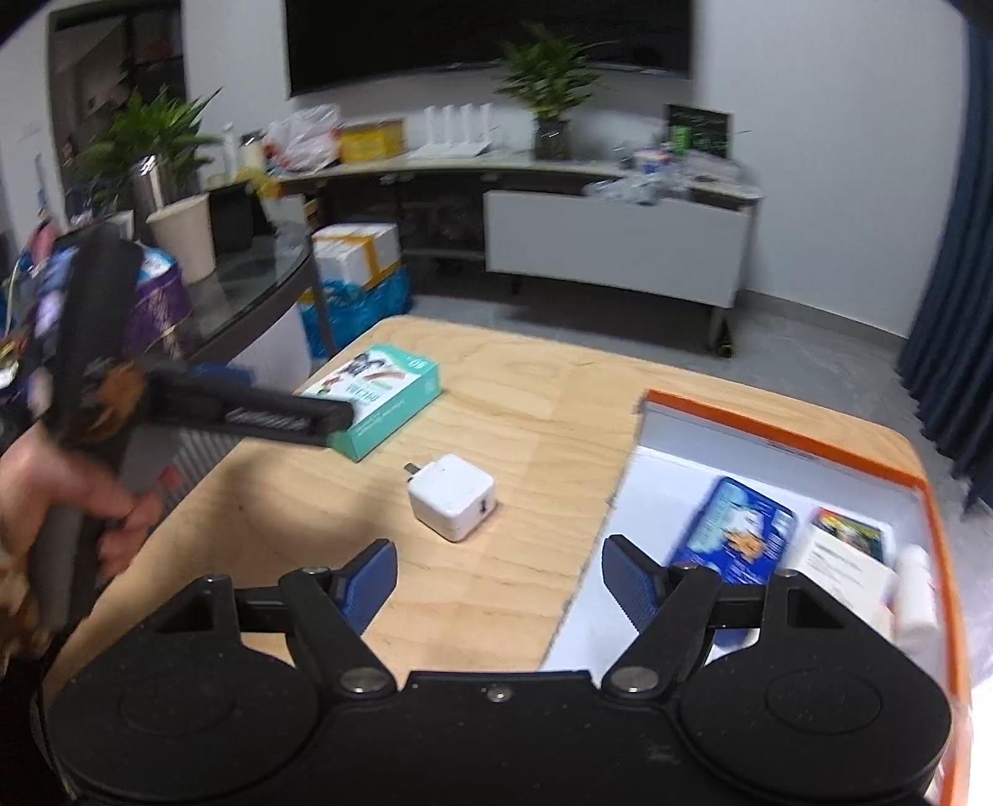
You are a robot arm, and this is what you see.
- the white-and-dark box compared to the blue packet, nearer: The white-and-dark box
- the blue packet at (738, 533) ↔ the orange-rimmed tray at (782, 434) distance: 9.2 cm
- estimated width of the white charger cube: 5.0 cm
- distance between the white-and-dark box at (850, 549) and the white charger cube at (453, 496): 22.3 cm
